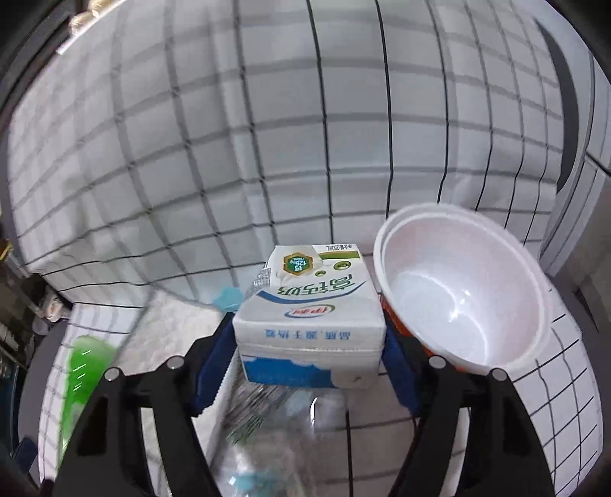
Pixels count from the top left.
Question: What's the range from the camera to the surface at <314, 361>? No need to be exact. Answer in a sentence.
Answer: The camera sees the surface at <314, 361> at a depth of 4 inches.

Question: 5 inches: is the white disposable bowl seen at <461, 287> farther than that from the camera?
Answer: Yep.

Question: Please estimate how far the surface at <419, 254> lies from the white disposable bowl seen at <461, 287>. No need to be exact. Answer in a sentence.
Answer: The direct distance between the surface at <419, 254> and the white disposable bowl seen at <461, 287> works out to 2 inches.

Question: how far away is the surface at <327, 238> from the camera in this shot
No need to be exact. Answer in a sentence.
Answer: The depth of the surface at <327, 238> is 8 inches.

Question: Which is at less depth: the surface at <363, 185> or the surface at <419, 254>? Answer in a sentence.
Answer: In the comparison between the surface at <363, 185> and the surface at <419, 254>, the closer to the camera is the surface at <363, 185>.

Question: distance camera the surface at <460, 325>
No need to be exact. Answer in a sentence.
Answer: From the viewpoint of this photo, the surface at <460, 325> is 7 inches away.

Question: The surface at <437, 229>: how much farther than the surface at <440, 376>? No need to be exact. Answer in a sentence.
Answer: The offset in depth of the surface at <437, 229> relative to the surface at <440, 376> is 5 inches.

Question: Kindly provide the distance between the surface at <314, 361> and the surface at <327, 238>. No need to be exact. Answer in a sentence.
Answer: A string stretched from the surface at <314, 361> to the surface at <327, 238> would measure 5 inches.

